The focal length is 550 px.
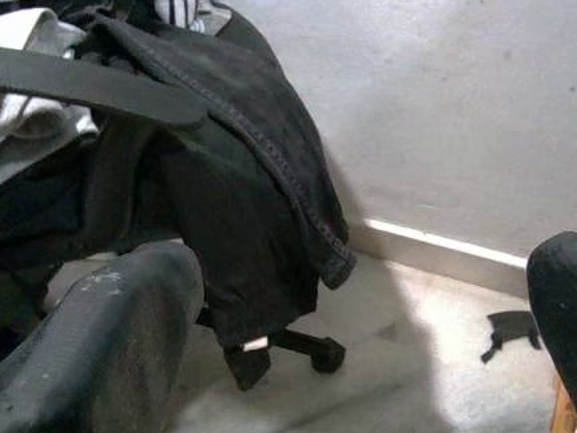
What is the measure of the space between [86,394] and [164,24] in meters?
0.60

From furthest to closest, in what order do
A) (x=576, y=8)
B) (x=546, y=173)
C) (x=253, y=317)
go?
(x=546, y=173) → (x=576, y=8) → (x=253, y=317)

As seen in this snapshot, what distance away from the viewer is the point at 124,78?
0.40 m

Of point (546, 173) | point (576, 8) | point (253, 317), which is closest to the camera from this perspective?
point (253, 317)

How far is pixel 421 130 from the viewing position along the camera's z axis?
0.82 meters

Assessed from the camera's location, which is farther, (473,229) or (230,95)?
(473,229)

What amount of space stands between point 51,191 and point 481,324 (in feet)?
2.33

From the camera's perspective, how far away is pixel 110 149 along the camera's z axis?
44.1cm

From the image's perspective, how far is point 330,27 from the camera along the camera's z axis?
77.9 centimetres

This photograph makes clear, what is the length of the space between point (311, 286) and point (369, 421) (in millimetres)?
365

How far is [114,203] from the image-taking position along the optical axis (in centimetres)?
47.3

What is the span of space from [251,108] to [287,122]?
48 mm

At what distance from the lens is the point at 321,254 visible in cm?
55.2

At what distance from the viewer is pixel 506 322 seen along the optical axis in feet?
2.91

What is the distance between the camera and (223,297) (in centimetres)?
46.3

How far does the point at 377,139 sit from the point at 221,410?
0.50 metres

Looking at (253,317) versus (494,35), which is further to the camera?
(494,35)

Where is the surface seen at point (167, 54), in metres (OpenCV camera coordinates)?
(-0.112, -0.151, 0.524)

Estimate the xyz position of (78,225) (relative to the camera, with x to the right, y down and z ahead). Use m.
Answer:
(-0.181, 0.008, 0.486)

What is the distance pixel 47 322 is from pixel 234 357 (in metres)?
0.42

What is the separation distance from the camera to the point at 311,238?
0.54 metres

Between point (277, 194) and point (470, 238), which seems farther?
point (470, 238)

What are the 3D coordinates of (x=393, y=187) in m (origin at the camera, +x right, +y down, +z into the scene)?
(0.178, -0.048, 0.915)
